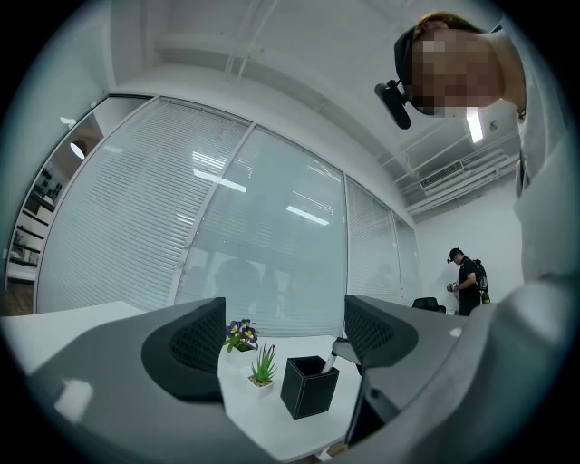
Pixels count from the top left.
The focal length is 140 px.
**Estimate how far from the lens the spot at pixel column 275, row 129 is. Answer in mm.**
1129

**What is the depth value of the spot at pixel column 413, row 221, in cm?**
237

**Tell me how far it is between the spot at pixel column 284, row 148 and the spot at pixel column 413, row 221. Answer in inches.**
121

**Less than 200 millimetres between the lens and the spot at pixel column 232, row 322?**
no

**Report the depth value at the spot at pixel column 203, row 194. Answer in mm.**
691

